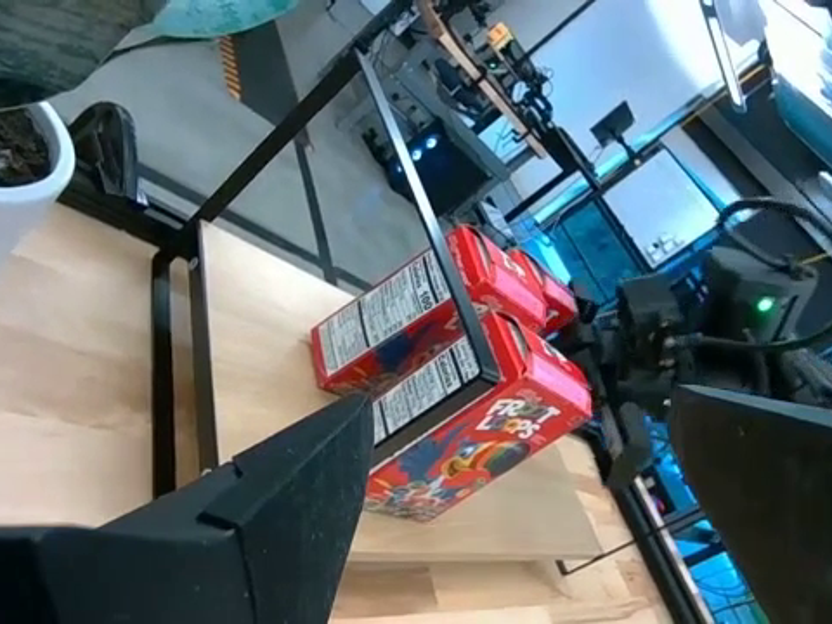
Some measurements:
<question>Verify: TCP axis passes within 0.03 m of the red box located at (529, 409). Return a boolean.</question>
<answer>False</answer>
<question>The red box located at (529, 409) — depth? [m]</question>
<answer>0.263 m</answer>
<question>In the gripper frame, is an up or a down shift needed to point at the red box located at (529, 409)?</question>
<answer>Down</answer>
